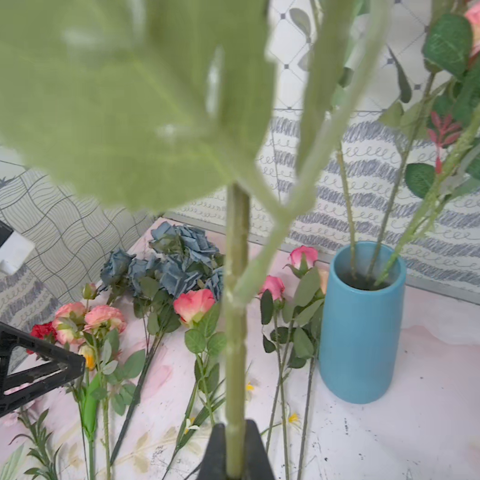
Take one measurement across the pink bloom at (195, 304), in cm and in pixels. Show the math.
Real span: about 6.9 cm
Opposite edges: (179, 315), (212, 293)
Apparent span = sqrt((212 - 179)^2 + (315 - 293)^2) = 40 px
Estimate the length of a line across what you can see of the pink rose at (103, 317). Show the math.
Real span: about 6.7 cm
Opposite edges: (86, 317), (124, 319)
Apparent span = sqrt((124 - 86)^2 + (319 - 317)^2) = 38 px
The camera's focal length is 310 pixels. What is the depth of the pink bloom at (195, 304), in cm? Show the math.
Distance = focal length * real span / apparent span = 310 * 6.9 / 40 = 53.5 cm
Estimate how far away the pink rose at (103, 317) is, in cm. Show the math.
Distance = focal length * real span / apparent span = 310 * 6.7 / 38 = 54.7 cm
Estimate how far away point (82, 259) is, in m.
0.737
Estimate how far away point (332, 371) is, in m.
0.402
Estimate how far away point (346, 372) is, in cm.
37.6
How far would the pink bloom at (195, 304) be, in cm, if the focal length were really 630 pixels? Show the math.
Distance = focal length * real span / apparent span = 630 * 6.9 / 40 = 108.7 cm
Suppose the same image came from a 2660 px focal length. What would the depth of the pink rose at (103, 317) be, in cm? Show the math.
Distance = focal length * real span / apparent span = 2660 * 6.7 / 38 = 469.0 cm
